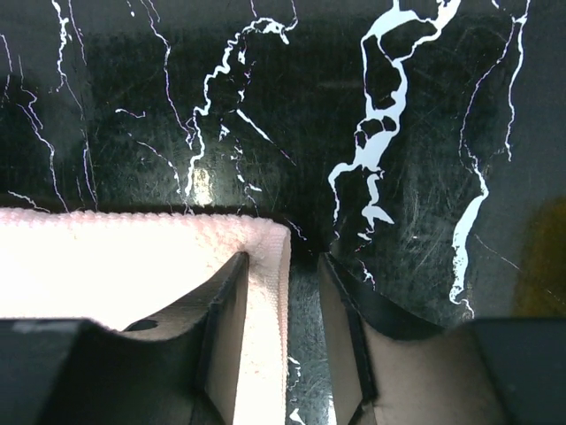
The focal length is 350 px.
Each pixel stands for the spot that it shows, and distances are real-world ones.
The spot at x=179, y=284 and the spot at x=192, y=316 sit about 0.081 m from each other.
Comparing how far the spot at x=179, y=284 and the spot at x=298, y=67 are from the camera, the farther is the spot at x=179, y=284.
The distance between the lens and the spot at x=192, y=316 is 0.081 m.
